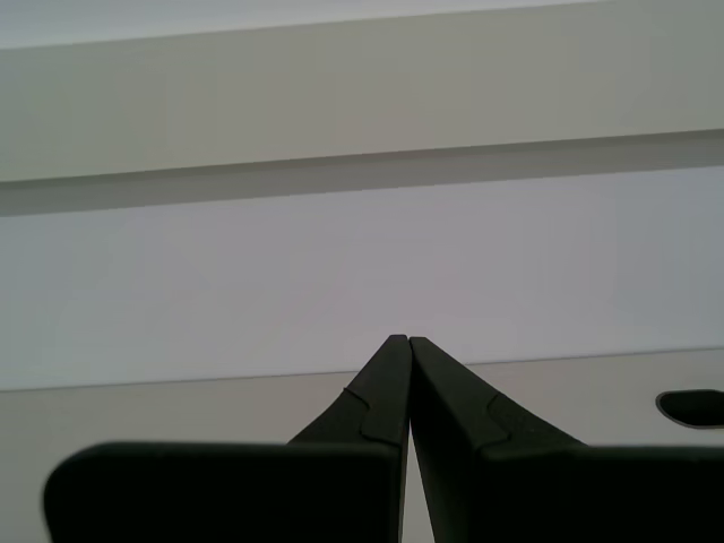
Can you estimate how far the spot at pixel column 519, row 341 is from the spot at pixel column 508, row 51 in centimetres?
29.8
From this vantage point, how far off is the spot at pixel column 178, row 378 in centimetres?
51.6
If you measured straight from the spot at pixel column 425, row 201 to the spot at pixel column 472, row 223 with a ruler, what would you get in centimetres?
5.3
